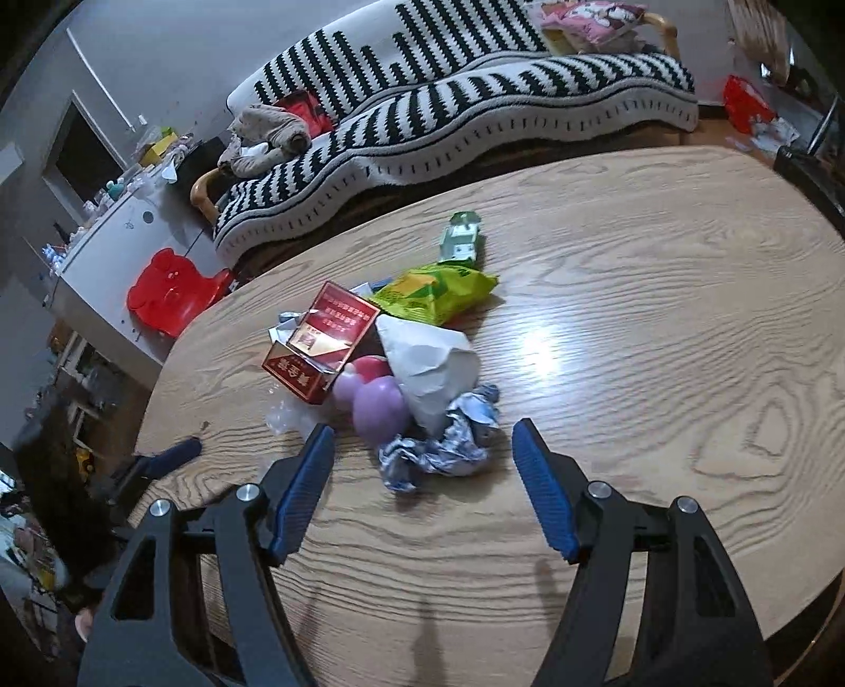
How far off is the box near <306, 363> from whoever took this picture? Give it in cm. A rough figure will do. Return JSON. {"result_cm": 23}
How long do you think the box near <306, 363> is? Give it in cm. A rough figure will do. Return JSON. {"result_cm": 9}
